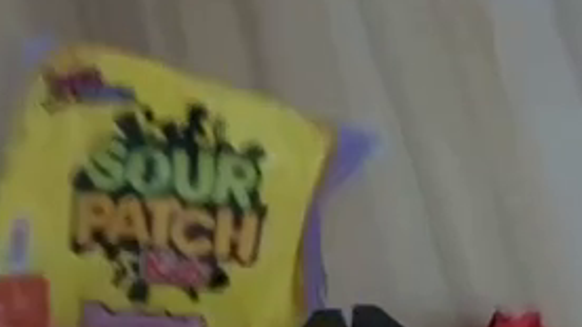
Operator: Which sits further from the lens, the spot at 370,290 or the yellow packet @ 144,247?
1) the spot at 370,290
2) the yellow packet @ 144,247
Robot: 1) the spot at 370,290
Operator: How distant is the spot at 456,254 from the yellow packet @ 144,247?
1) 20 centimetres
2) 12 centimetres
3) 31 centimetres
4) 8 centimetres
Robot: 4) 8 centimetres
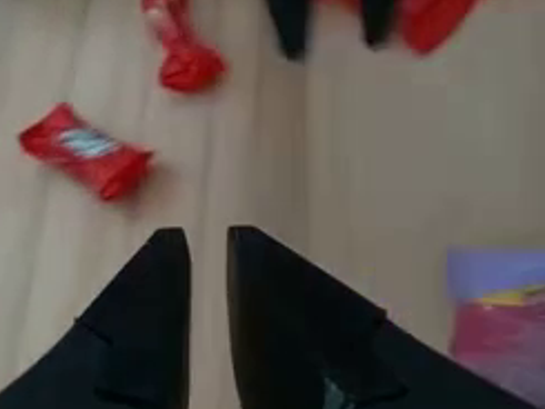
Operator: Which sits further from the lens, the spot at 359,383 or the spot at 321,236?
1) the spot at 359,383
2) the spot at 321,236
Robot: 2) the spot at 321,236
Operator: How distant is the spot at 316,225 from the spot at 147,61?
1) 15 centimetres
2) 27 centimetres
Robot: 1) 15 centimetres
